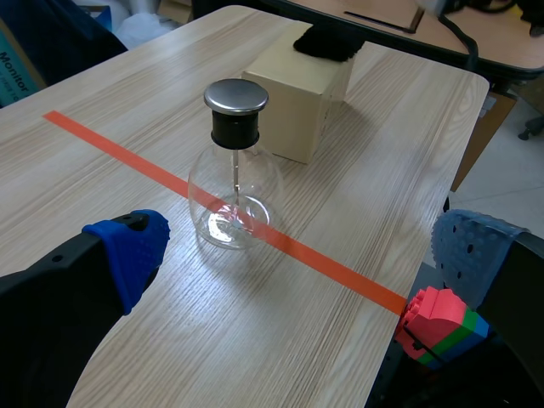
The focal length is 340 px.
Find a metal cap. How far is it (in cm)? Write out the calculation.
Position in the image: (233, 97)
Edge pixels: (204, 96), (268, 96)
Size in pixels = 268 − 204 = 64 px
Actual size ≈ 4.7 cm
Distance = focal length × actual size / size in pixels = 340 × 4.7 / 64 = 25.0 cm
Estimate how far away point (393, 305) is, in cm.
31.4
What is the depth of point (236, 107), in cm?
24.0
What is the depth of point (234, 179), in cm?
29.4
